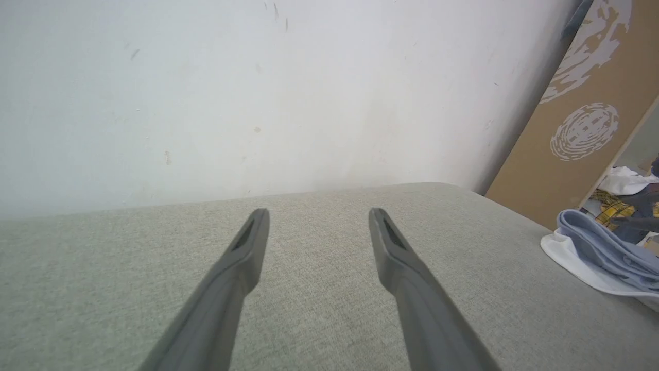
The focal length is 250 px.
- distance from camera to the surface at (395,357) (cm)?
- I'd estimate 14.7 centimetres.
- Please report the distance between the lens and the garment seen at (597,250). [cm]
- It's about 27.7 centimetres away.
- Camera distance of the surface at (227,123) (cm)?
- Approximately 37.4 centimetres.
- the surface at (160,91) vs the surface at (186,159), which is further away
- I'd go with the surface at (186,159).
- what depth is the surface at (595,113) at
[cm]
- Estimated at 64.6 centimetres.
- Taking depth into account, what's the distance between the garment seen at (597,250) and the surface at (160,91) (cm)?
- It's about 55.3 centimetres.
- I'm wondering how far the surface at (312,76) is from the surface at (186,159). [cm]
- Roughly 23.0 centimetres in a straight line.
